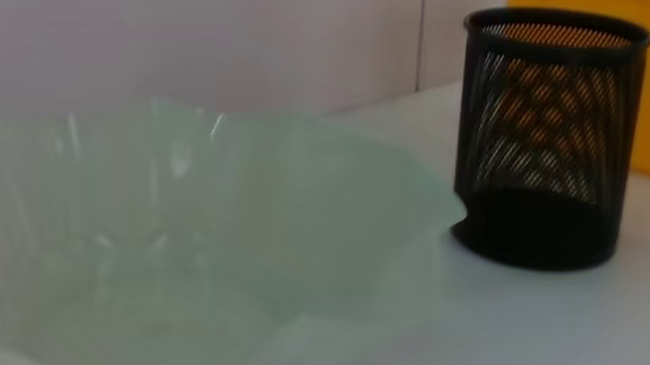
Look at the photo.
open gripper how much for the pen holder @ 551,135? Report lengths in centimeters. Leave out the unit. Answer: 7.6
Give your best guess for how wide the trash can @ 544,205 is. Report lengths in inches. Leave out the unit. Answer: 3.0
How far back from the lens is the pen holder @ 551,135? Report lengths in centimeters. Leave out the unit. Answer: 36.0
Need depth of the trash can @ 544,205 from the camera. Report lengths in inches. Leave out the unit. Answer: 14.6
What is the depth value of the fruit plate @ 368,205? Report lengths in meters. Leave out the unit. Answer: 0.363
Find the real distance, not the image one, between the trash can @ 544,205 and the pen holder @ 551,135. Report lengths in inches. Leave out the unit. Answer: 1.3
